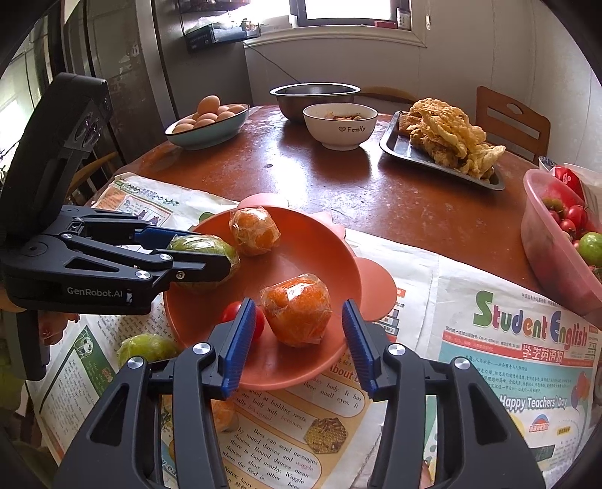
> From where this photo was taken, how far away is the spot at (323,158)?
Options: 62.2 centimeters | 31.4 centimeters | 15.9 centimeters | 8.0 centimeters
31.4 centimeters
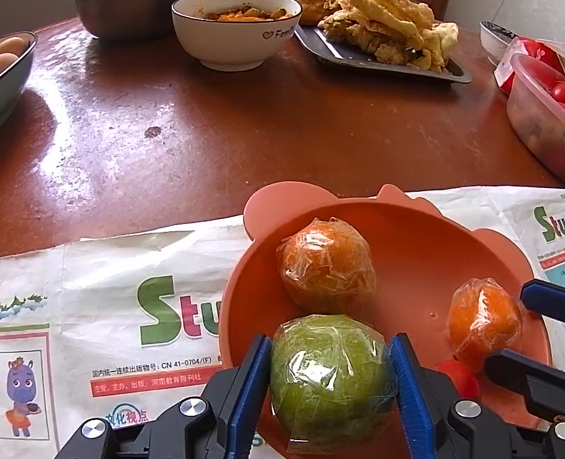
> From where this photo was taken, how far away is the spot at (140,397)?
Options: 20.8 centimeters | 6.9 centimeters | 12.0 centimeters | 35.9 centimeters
12.0 centimeters
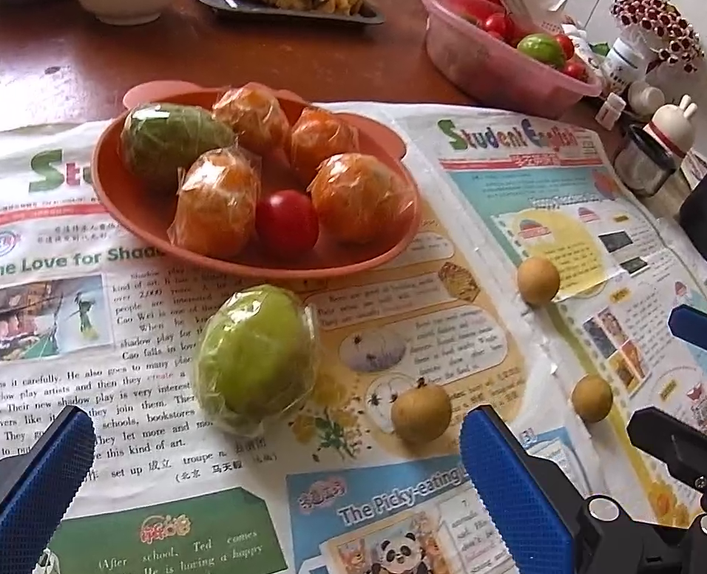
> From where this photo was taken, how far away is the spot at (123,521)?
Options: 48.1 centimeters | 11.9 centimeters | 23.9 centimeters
11.9 centimeters
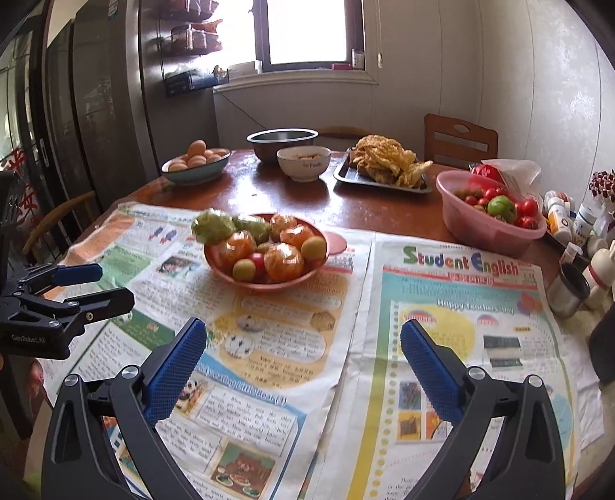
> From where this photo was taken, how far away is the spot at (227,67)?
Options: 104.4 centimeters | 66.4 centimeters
104.4 centimeters
